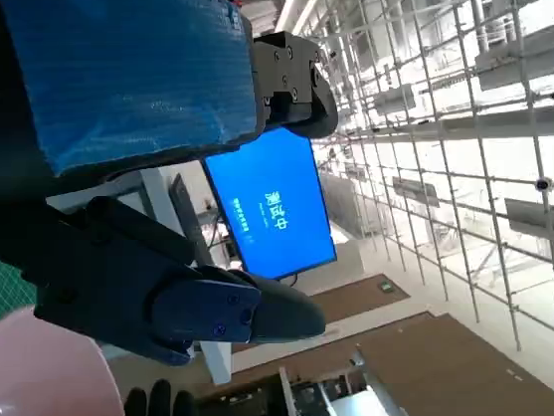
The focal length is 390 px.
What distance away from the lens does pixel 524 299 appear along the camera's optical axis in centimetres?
325.2

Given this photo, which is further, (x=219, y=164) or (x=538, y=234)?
(x=538, y=234)

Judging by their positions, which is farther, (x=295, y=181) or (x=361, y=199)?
(x=361, y=199)

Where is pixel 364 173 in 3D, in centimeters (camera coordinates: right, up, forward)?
(117.8, 46.4, 531.4)

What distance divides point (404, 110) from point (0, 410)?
14.455ft

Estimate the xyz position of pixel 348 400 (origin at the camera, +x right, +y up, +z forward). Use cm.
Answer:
(55.0, -148.1, 299.4)

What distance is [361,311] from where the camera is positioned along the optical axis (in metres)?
4.167

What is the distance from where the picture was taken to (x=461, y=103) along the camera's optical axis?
11.047ft

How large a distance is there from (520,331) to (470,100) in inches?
77.04

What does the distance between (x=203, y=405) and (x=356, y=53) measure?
4.199 meters

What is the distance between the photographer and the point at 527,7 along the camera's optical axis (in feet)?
8.296

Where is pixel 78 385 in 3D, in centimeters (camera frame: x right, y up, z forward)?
(-15.7, -14.0, 29.9)

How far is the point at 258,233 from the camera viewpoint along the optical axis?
4.438 ft

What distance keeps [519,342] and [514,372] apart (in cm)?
52.3

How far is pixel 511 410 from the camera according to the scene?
96.37 inches

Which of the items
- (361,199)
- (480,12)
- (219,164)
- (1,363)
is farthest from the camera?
(361,199)

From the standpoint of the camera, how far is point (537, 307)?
123.52 inches

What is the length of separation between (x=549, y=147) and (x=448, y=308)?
1.934 m

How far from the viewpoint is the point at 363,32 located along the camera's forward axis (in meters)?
4.574

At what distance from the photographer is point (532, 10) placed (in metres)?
2.496

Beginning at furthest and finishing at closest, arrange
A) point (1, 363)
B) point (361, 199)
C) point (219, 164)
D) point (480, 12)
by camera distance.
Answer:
point (361, 199)
point (480, 12)
point (219, 164)
point (1, 363)

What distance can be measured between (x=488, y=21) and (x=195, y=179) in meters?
2.473
